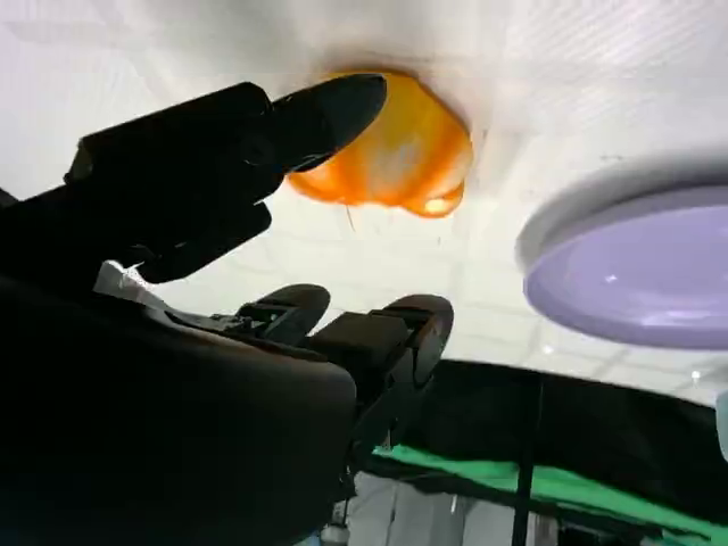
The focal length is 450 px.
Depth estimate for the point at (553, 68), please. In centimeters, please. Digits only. 18.4
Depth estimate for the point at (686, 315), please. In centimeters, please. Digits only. 32.9
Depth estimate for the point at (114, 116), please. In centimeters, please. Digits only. 27.8
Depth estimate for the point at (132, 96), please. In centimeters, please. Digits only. 25.8
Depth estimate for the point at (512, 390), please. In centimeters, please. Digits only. 93.8
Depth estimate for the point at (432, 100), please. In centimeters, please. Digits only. 20.9
